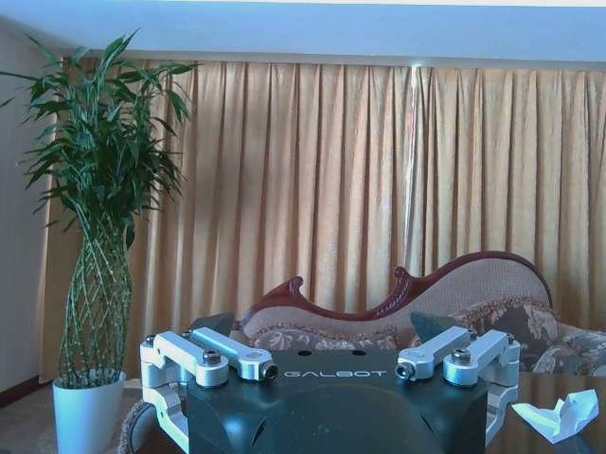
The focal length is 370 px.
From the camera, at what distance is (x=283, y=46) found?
2.284 metres

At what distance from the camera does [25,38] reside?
233.9cm

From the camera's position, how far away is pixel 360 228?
257.4 cm

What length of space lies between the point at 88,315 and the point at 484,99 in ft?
9.247

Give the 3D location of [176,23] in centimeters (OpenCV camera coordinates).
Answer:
(-71.2, -116.6, 206.7)

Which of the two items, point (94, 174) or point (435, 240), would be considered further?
point (435, 240)

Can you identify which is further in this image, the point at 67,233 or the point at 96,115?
the point at 67,233

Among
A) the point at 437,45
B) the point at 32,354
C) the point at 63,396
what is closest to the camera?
the point at 63,396

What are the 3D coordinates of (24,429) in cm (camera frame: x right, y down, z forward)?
(-154.1, 109.3, 204.3)

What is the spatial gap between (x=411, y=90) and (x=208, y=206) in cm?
163.5

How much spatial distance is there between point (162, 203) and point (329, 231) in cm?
118.0

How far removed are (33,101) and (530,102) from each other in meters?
3.219

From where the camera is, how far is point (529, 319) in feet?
5.592

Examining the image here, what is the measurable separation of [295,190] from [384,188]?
24.15 inches

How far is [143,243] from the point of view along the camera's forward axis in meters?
2.624

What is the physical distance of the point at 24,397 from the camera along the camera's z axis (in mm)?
2431

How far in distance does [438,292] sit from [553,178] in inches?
53.20

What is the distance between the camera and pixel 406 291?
203.9 centimetres

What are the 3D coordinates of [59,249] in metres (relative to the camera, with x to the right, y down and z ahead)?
(-1.720, 0.123, 2.602)

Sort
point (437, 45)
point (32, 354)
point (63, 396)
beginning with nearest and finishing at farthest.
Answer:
point (63, 396)
point (437, 45)
point (32, 354)

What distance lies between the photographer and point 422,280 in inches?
80.74

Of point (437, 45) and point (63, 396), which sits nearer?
point (63, 396)

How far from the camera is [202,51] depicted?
8.193 feet
